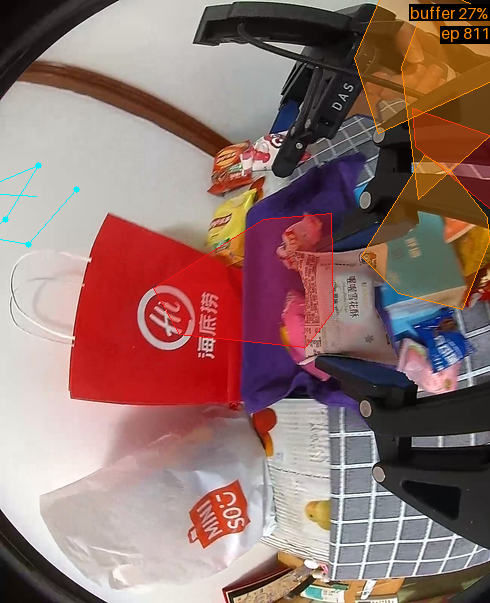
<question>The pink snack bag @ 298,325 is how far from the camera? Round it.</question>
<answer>10 inches</answer>
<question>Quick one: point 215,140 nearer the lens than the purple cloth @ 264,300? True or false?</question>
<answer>False</answer>
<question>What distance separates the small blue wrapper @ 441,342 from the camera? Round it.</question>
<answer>7 inches</answer>
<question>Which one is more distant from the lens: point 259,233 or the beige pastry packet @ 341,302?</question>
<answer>Point 259,233</answer>
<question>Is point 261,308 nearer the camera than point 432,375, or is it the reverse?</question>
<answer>Point 432,375</answer>
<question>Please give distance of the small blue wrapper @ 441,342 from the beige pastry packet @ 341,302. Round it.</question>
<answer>6 inches</answer>
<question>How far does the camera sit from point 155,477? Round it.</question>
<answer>7 inches</answer>
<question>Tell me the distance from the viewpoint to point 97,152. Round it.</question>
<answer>13 inches</answer>
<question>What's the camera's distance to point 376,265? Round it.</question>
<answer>4 inches</answer>
